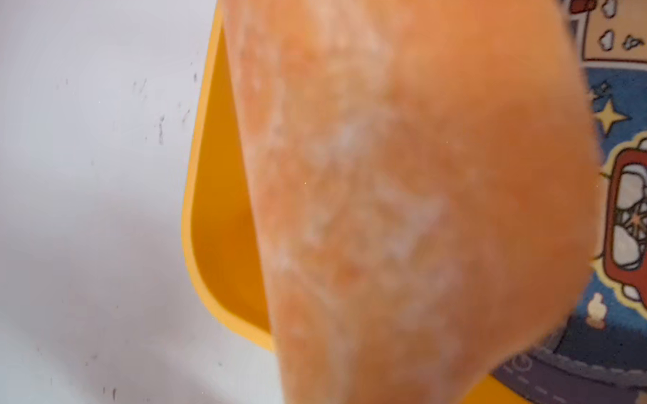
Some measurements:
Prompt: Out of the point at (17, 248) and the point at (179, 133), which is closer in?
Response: the point at (179, 133)

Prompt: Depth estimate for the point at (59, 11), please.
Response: approx. 0.473 m

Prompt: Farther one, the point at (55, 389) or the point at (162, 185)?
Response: the point at (55, 389)

